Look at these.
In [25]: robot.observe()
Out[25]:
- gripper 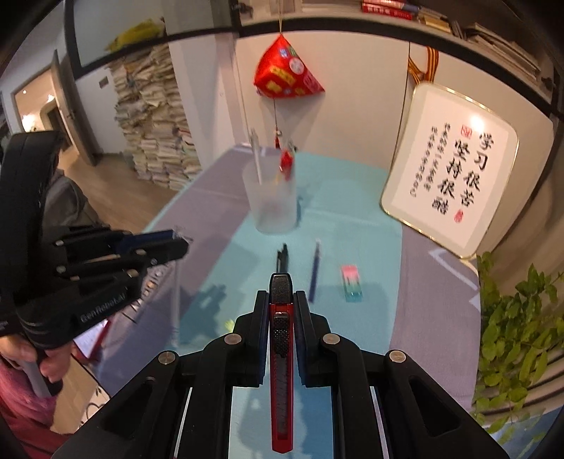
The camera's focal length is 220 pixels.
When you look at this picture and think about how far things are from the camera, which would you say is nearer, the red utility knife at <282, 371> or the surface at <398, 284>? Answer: red utility knife at <282, 371>
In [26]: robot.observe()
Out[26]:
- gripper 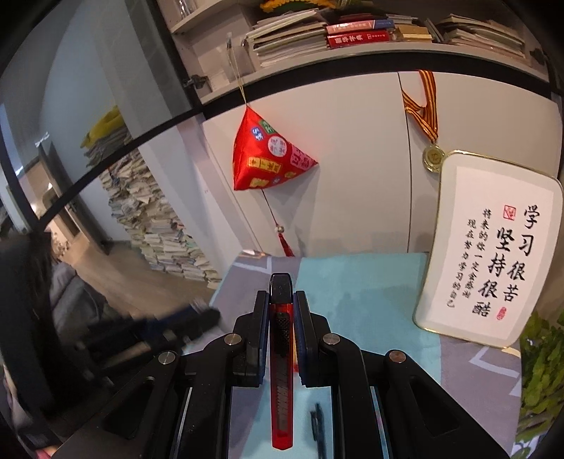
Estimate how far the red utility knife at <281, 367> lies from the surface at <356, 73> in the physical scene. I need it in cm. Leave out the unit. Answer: 50.0
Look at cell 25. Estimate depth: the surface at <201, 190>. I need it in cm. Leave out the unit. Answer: 41.3
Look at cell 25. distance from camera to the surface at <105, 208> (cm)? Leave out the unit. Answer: 135.0
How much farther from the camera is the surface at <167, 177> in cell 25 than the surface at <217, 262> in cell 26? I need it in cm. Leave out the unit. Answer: 38.7
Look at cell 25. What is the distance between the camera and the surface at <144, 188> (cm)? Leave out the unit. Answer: 141.0
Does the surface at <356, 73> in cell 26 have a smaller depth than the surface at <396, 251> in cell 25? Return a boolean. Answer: False
